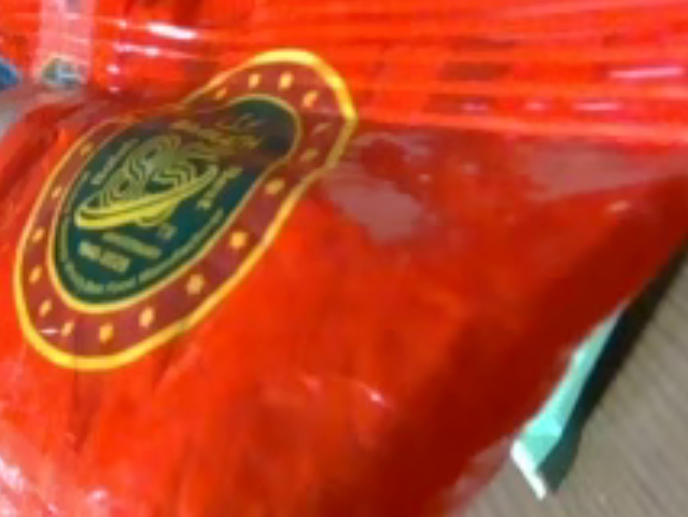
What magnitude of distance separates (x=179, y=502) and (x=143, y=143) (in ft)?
0.130

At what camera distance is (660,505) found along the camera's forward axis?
0.778ft

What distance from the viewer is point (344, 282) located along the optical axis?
3.15 inches

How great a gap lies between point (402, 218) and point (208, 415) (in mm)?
22

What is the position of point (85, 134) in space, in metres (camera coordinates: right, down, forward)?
(-0.026, -0.013, 0.103)

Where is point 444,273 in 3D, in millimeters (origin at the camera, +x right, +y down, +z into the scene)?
(7, 1, 80)

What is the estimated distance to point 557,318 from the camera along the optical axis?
8.0 centimetres

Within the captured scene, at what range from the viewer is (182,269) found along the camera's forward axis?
8.5 cm

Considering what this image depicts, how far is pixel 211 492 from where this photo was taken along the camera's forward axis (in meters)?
0.071

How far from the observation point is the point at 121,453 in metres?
0.075

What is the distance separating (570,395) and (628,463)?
0.022 m

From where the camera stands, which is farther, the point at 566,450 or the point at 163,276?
the point at 566,450

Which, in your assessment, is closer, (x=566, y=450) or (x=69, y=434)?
(x=69, y=434)

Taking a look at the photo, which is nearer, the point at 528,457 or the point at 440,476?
the point at 440,476

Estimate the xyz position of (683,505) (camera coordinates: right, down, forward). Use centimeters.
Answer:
(6.6, 5.0, 23.0)

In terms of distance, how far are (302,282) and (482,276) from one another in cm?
1.3

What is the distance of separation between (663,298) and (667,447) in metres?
0.032

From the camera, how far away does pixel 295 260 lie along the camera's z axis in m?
0.082

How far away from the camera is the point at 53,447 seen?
3.09 inches

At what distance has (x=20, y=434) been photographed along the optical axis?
8.1 centimetres
